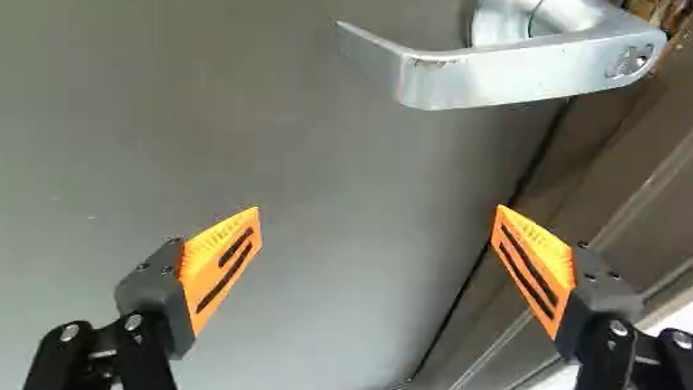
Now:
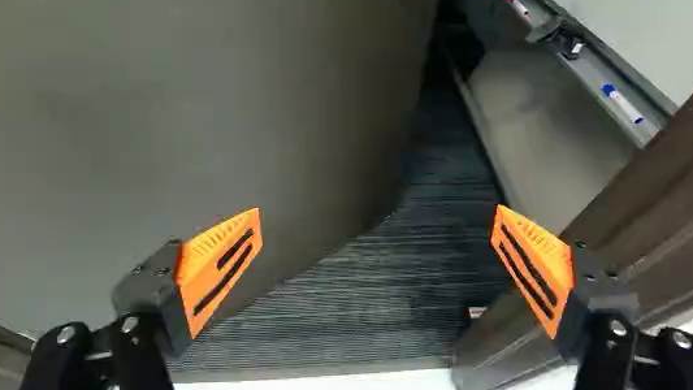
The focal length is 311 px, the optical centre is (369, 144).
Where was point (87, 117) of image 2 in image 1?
out of view
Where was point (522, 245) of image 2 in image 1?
on the gripper
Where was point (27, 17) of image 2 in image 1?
out of view
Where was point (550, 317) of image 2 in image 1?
on the gripper
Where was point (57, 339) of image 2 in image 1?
on the gripper
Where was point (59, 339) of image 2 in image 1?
on the gripper
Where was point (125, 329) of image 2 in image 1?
on the gripper
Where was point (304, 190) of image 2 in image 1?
hidden
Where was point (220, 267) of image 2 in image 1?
on the gripper
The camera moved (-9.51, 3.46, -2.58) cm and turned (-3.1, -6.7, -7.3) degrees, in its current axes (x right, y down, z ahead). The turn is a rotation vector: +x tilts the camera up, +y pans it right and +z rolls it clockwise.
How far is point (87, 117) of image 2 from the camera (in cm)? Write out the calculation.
In image 1: out of view, so can't triangulate
Estimated depth ≈ 38.9 cm
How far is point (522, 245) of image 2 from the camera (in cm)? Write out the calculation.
In image 1: it moves with the camera, so can't triangulate
Estimated depth ≈ 15.0 cm
